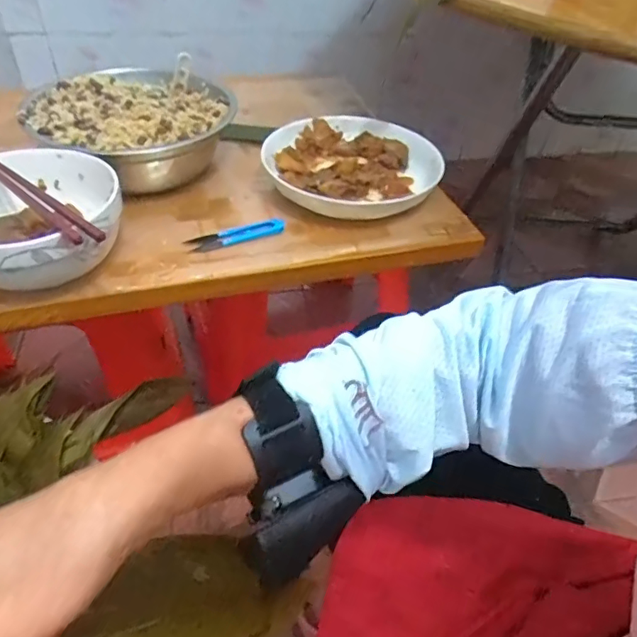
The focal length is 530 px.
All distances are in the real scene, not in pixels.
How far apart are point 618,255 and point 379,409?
145.6cm

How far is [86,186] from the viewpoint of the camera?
1.734 feet

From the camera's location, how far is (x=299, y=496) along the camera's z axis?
0.897ft

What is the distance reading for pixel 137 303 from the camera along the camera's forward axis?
19.37 inches

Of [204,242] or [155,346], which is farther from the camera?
[155,346]

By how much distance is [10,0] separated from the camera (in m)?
1.371

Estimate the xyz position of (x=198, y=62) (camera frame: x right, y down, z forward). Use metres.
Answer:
(-0.358, -0.767, 1.586)

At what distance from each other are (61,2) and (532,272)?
1.454m

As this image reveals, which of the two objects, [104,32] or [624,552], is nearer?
[624,552]

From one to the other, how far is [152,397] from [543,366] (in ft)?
1.363

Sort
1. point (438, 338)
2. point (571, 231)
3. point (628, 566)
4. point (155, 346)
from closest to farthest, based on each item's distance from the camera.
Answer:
point (438, 338)
point (628, 566)
point (155, 346)
point (571, 231)

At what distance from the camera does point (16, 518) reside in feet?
0.691

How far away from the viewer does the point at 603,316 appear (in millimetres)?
259

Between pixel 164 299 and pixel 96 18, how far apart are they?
4.486 ft

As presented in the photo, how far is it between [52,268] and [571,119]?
3.678ft

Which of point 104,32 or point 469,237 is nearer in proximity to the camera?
point 469,237

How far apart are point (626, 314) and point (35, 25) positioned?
1681mm

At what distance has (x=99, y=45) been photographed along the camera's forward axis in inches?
59.64

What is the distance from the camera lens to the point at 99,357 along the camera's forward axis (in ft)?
3.103

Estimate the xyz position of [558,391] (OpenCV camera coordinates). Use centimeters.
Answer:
(12.1, 3.7, 26.6)

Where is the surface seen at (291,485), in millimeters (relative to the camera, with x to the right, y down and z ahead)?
(-14, 85, 271)

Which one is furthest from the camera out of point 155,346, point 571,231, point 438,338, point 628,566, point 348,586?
point 571,231

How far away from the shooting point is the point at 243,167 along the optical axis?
0.646m
